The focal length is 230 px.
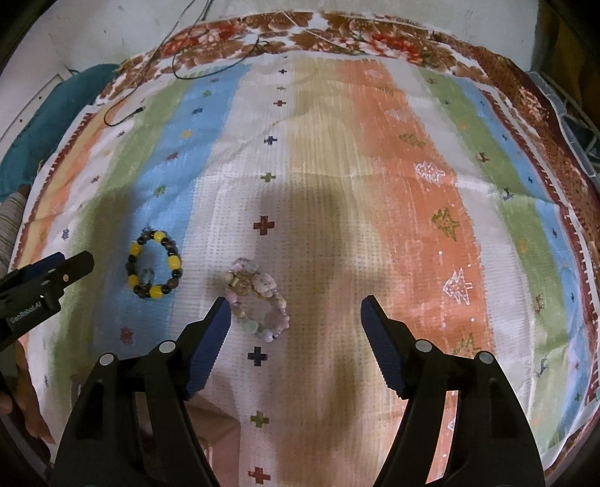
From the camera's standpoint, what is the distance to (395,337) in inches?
3.19

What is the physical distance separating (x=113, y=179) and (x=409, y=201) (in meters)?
0.410

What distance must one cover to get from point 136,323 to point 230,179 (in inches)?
7.15

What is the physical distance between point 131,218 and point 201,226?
0.110 meters

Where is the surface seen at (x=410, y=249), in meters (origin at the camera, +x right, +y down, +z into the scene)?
(0.103, 0.004, 0.198)

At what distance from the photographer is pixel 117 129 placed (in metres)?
0.325

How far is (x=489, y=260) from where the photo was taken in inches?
7.45

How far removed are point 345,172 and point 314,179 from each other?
0.036m

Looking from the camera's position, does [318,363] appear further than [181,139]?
No

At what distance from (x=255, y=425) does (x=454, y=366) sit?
0.508ft

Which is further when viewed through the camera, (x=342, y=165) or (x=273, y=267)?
(x=342, y=165)

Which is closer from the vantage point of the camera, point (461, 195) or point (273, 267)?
point (273, 267)

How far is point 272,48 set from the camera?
0.423 meters

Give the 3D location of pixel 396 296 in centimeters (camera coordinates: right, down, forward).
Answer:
(8.3, 4.4, 18.2)

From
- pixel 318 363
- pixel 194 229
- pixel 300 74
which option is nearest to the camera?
pixel 318 363

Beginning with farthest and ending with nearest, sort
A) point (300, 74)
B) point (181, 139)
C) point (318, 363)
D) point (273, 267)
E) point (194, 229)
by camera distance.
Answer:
point (300, 74) → point (181, 139) → point (194, 229) → point (273, 267) → point (318, 363)

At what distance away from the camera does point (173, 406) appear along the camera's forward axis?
46mm

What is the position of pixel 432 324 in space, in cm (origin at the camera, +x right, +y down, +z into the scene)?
(11.6, 7.0, 17.0)

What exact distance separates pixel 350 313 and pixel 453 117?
0.396 meters

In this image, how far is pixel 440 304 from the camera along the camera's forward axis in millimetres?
177

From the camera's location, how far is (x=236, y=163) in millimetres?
246

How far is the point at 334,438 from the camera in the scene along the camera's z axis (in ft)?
0.426

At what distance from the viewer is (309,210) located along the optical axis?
0.215 m
